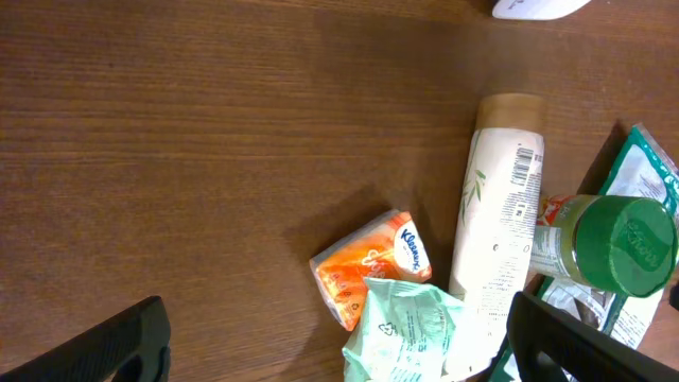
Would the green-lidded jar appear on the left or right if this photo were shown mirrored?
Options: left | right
left
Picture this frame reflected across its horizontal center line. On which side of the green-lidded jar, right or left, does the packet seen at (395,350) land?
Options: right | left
left
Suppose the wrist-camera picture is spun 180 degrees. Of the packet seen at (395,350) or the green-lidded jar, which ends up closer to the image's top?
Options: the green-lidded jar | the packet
the packet
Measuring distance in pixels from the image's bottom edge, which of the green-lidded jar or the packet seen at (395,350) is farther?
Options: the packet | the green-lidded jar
the green-lidded jar
